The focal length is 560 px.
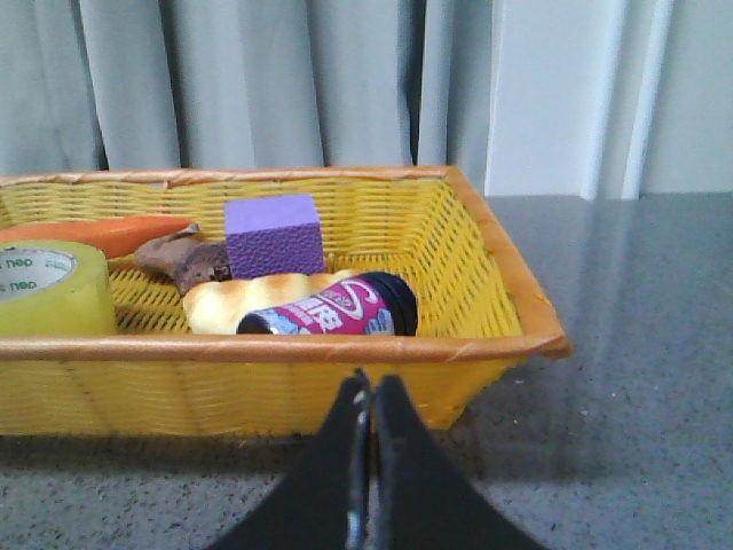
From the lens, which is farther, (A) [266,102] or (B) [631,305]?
(A) [266,102]

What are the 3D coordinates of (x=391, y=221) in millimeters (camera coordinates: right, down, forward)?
(16, -33, 449)

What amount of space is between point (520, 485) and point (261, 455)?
11.1 cm

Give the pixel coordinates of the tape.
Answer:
[46, 288]

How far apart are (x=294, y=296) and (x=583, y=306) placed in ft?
0.678

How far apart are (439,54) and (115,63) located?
0.331 m

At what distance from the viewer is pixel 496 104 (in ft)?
2.037

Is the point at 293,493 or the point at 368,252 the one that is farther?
the point at 368,252

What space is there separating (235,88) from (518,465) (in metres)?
0.495

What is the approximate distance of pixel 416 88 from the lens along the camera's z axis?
2.036 ft

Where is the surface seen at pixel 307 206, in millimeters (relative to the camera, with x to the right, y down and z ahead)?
(-42, -37, 373)

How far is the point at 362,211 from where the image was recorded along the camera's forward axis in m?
0.449

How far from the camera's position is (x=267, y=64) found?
23.06 inches

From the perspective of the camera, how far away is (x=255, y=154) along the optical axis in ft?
2.054

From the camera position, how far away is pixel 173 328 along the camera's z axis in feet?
1.140

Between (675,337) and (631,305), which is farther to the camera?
(631,305)

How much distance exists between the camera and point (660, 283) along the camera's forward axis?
0.420 meters

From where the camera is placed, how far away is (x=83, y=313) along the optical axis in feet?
0.950
